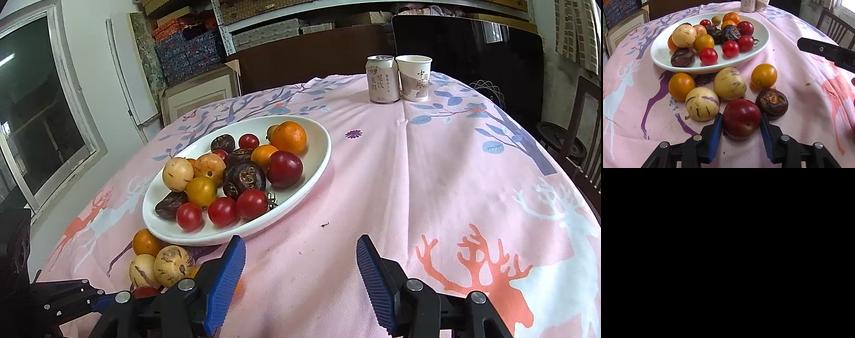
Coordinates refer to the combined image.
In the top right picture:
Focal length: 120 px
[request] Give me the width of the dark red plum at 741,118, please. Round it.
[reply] About 4 cm
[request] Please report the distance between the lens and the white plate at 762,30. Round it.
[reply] About 23 cm
